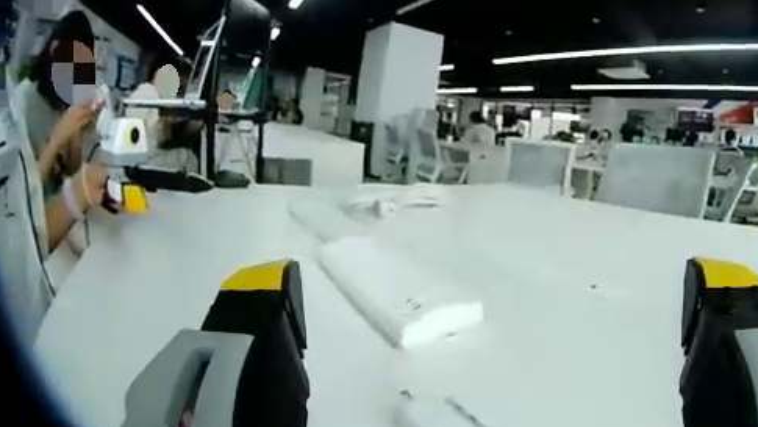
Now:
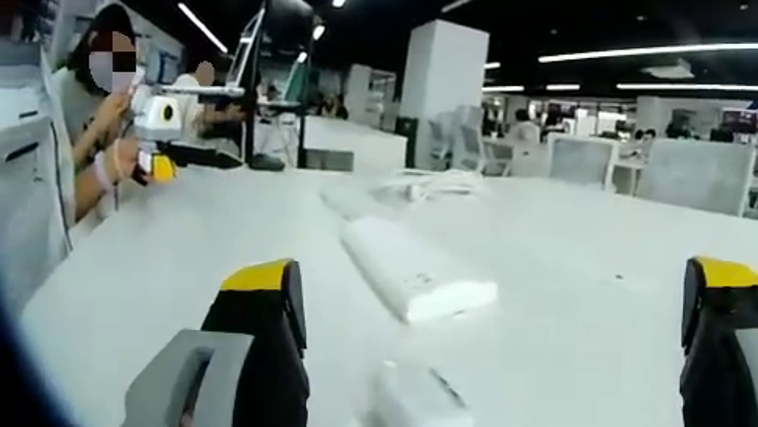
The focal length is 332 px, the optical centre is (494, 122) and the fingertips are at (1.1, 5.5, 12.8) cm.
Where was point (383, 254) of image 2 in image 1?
[367, 279]
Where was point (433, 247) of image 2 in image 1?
[413, 267]
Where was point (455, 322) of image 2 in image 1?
[448, 345]
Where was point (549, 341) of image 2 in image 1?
[540, 355]
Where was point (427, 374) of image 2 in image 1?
[443, 402]
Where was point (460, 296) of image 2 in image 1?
[449, 318]
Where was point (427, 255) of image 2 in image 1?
[409, 276]
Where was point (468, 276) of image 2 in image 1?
[454, 297]
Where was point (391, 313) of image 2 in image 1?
[384, 338]
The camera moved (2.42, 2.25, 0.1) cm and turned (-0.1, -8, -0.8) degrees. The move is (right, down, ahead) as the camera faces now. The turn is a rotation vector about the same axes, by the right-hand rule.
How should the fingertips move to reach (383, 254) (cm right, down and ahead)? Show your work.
Match in image 1: (367, 279)
Lens distortion: too large to triangulate
Depth by eye ≈ 30.4 cm
Right of the camera ≈ -11.2 cm
Down from the camera ≈ 13.3 cm
From the fingertips = (right, down, depth) - fingertips = (-11.2, 13.3, 30.4) - (1.1, 5.5, 12.8) = (-12.3, 7.8, 17.6) cm
Between the fingers? no
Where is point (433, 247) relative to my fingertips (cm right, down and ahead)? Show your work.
Match in image 1: (413, 267)
Lens distortion: too large to triangulate
Depth by eye ≈ 33.7 cm
Right of the camera ≈ -6.6 cm
Down from the camera ≈ 13.6 cm
From the fingertips = (right, down, depth) - fingertips = (-6.6, 13.6, 33.7) - (1.1, 5.5, 12.8) = (-7.7, 8.1, 20.9) cm
Between the fingers? no
